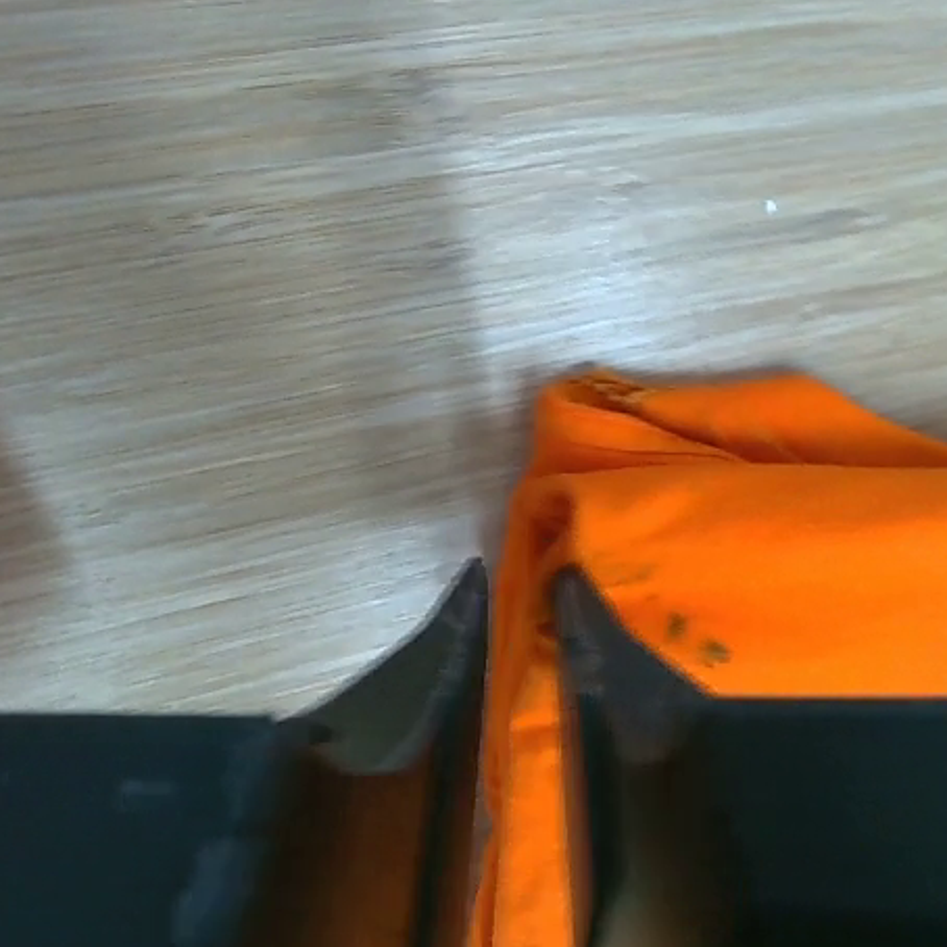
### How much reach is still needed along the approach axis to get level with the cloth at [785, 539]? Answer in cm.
Approx. 1.8 centimeters.

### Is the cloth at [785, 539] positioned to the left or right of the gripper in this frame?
I'd say right.

